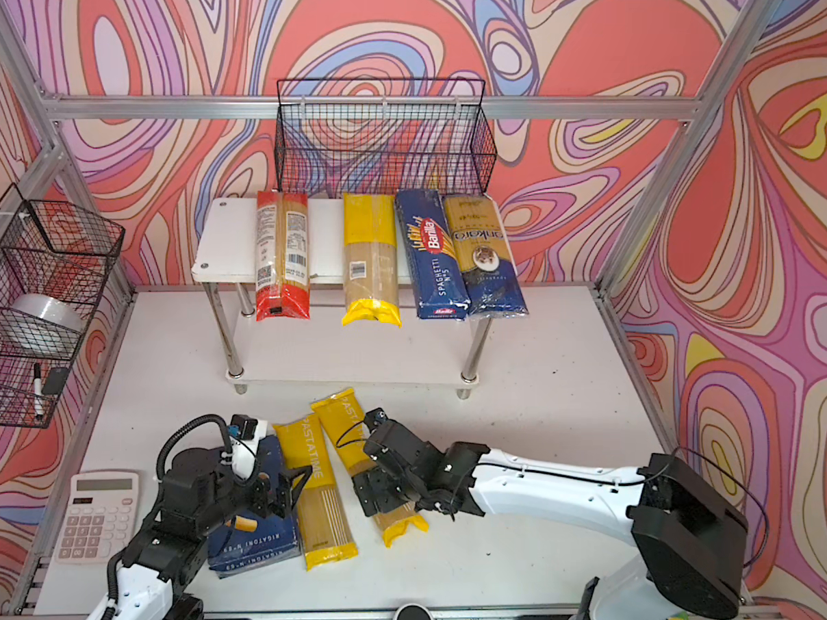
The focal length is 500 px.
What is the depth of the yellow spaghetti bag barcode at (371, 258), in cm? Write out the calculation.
Edges: (344, 258), (398, 258)
Actual size ≈ 8.2 cm
Apparent size = 398 - 344 = 54 px
Depth = focal length * actual size / apparent size = 500 * 8.2 / 54 = 75.9 cm
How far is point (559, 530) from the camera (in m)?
0.857
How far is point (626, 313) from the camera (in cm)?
121.7
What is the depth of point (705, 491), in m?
0.475
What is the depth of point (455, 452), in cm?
63.5
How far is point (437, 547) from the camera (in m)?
0.846
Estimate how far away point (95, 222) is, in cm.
86.4
